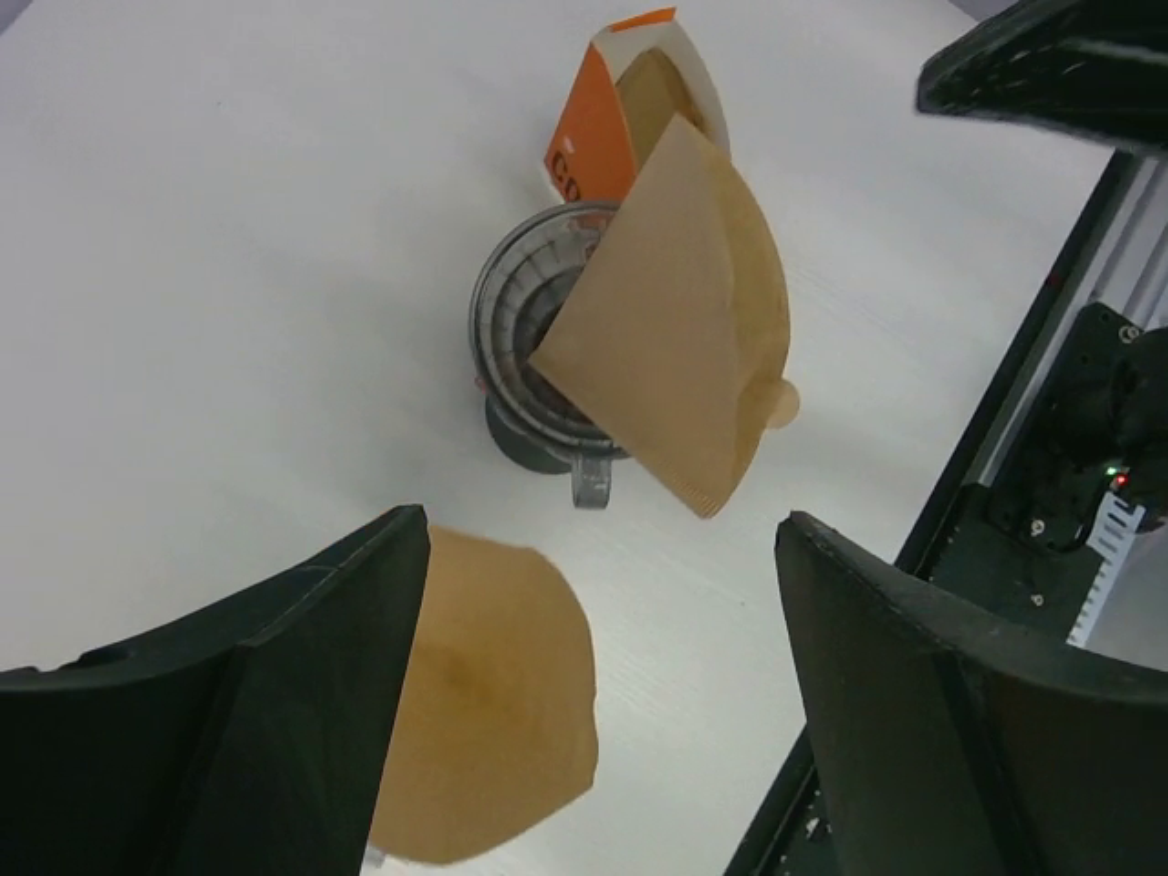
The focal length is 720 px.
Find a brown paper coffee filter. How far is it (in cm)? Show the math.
Pixel: (667, 342)
Endpoints: (621, 444), (760, 208)
Span in pixels = sqrt((760 - 621)^2 + (444 - 208)^2) = 274 px
Actual span ≈ 9.8 cm
Depth = focal length * actual span / span in pixels = 720 * 9.8 / 274 = 25.8 cm
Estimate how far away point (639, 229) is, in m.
0.268
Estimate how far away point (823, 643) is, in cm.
11.5
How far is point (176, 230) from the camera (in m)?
0.464
